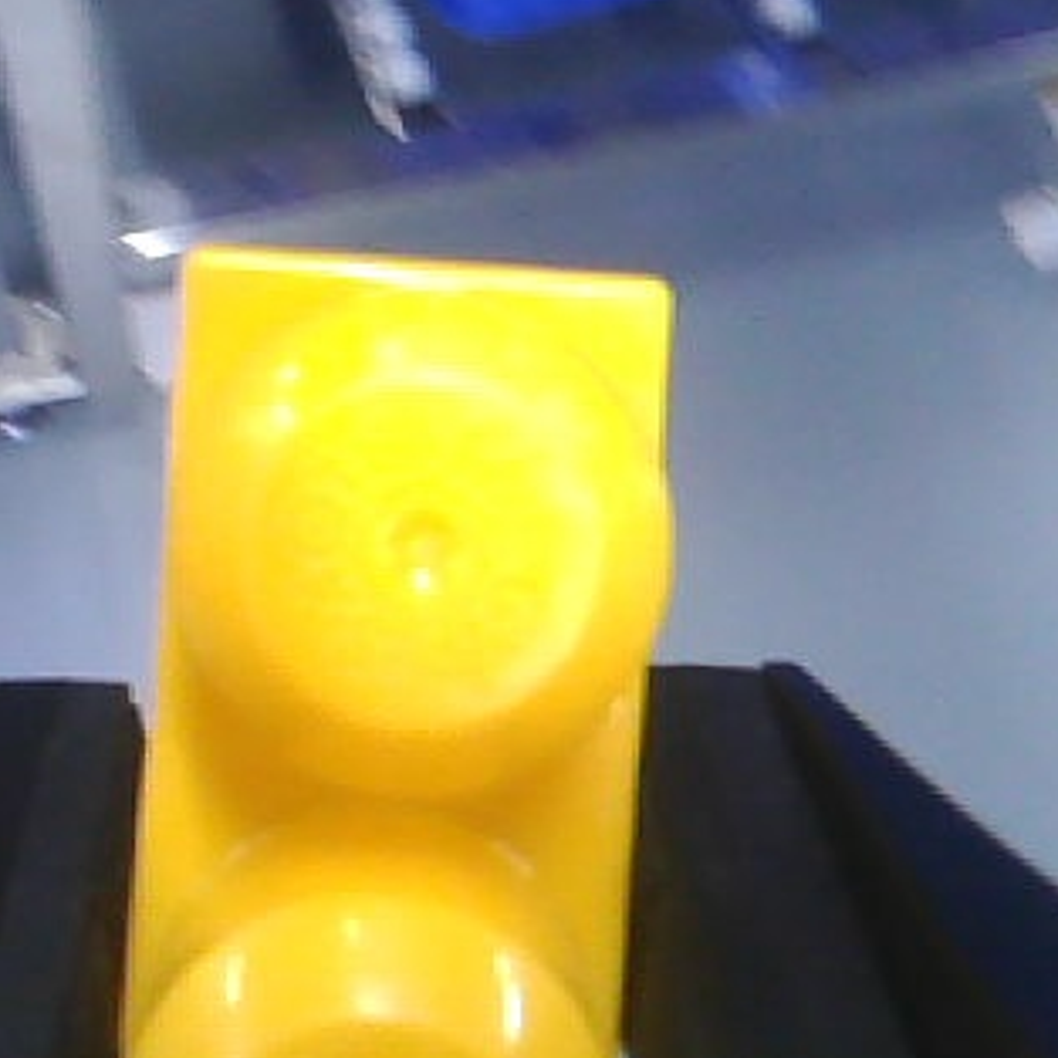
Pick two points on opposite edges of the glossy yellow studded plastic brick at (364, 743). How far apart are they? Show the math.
Real size ≈ 3.0 cm
Edge pixels: (154, 727), (636, 764)
Apparent size = √((636 − 154)² + (764 − 727)²) = 483 px
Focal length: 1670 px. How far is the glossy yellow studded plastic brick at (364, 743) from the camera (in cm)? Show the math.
Distance = focal length × real size ÷ apparent size = 1670 × 3.0 ÷ 483 = 10.4 cm
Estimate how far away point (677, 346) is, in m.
1.216
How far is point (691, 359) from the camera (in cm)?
121.5
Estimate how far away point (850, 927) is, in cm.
9.1
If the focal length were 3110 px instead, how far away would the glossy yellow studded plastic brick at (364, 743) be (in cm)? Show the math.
Distance = focal length × real size ÷ apparent size = 3110 × 3.0 ÷ 483 = 19.3 cm
